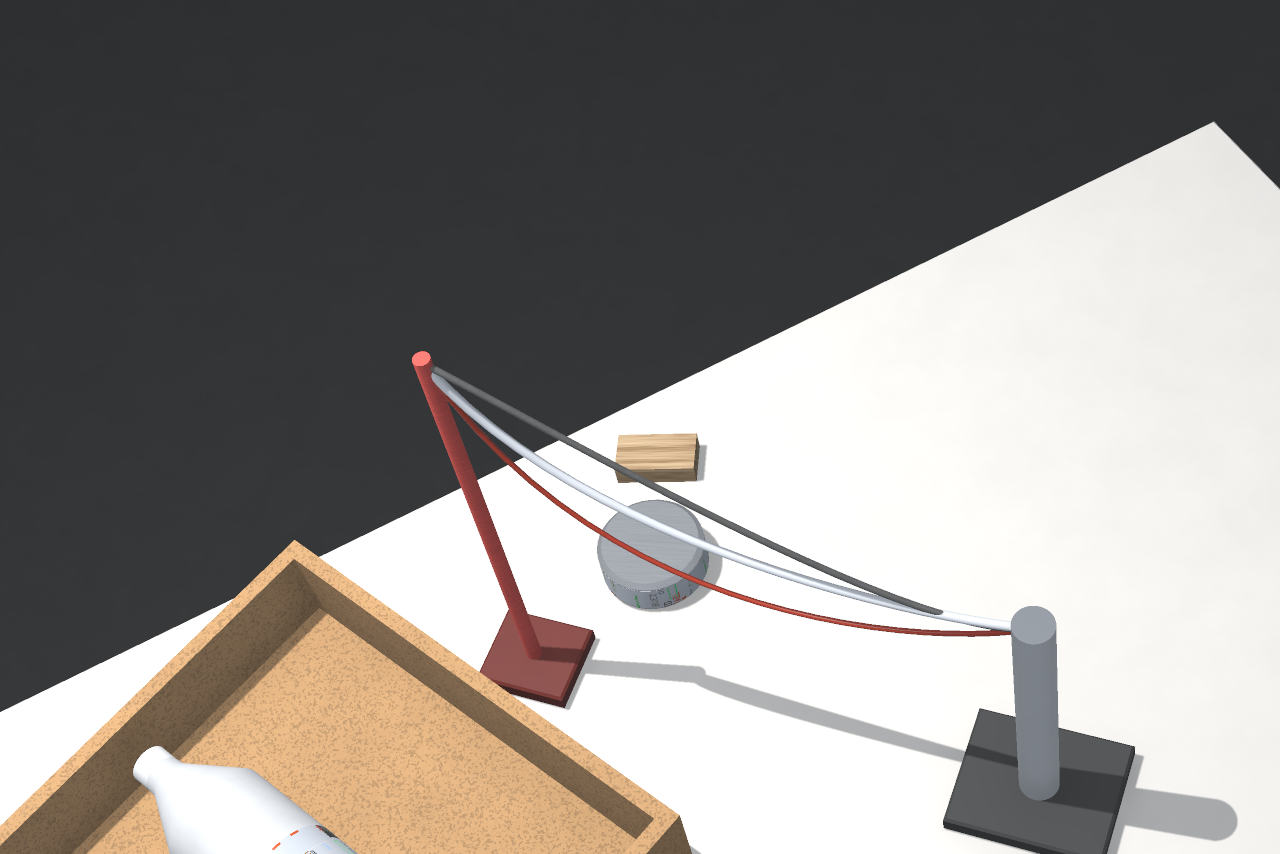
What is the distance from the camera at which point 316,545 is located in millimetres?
2927

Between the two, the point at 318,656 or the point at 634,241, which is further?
the point at 634,241

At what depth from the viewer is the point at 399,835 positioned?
1648mm

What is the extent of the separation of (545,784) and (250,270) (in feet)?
5.71

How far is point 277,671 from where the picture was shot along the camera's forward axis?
175.2 cm

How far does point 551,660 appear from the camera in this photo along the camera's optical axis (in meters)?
1.70

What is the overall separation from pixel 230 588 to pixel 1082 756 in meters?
1.57

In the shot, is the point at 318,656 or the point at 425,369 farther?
the point at 318,656

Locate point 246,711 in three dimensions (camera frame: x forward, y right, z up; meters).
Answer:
(1.735, -0.308, -0.222)

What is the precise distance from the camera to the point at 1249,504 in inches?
67.09

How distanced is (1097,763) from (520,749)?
1.387 ft

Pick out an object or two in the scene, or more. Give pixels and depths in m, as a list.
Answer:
- can (644,576): 1.712 m

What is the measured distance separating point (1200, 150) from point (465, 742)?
81.8 cm

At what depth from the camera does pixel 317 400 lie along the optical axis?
3.08m

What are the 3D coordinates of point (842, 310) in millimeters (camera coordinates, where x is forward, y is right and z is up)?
(1883, 172, 99)

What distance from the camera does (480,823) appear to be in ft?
5.39

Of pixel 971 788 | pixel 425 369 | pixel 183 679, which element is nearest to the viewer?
pixel 425 369

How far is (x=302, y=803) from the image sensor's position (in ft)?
5.50
